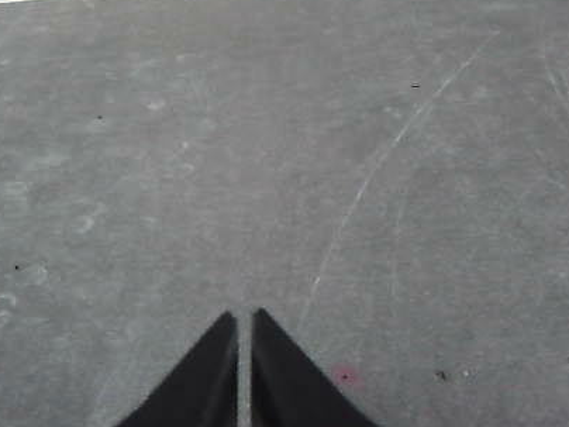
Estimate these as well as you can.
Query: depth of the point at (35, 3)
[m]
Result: 0.66 metres.
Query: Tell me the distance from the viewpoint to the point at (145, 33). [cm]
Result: 57 centimetres.
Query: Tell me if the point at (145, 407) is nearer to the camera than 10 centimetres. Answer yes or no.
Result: Yes.
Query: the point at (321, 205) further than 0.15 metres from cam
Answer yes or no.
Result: Yes.
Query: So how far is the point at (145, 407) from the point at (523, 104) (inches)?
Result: 16 inches.
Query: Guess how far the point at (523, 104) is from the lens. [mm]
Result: 429 millimetres.
